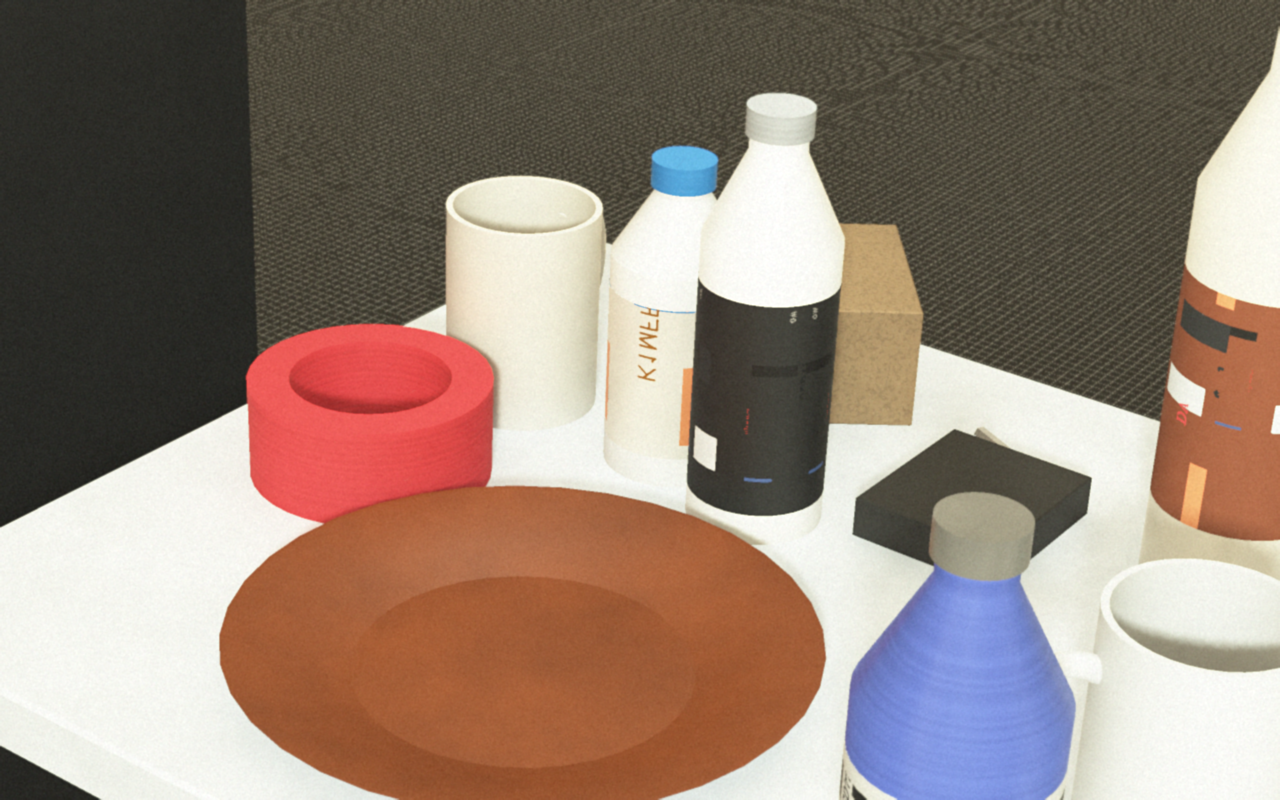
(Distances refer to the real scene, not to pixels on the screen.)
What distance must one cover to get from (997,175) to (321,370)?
2248mm

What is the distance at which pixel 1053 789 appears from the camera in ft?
2.41

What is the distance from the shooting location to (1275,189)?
0.98 metres

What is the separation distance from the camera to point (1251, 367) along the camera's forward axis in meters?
1.01

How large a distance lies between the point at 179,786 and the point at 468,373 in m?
0.28

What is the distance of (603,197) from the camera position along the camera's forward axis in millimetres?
3169

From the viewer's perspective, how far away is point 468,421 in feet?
3.63

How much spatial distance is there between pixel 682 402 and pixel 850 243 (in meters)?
0.18

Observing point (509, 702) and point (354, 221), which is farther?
point (354, 221)

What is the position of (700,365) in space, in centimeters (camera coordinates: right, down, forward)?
(2.7, -1.5, 108.2)

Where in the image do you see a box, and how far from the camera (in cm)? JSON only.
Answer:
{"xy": [964, 469], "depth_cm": 113.1}

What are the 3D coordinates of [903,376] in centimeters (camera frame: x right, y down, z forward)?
(13.0, -1.2, 120.0)

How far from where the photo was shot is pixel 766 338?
41.55 inches

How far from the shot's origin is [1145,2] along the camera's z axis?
13.194 feet

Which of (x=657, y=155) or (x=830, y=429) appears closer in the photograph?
(x=657, y=155)

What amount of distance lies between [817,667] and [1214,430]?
20.3cm

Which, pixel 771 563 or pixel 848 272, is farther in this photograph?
pixel 848 272

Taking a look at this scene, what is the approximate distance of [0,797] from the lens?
61.23 inches

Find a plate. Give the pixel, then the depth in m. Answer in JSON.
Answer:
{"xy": [522, 647], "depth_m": 1.012}
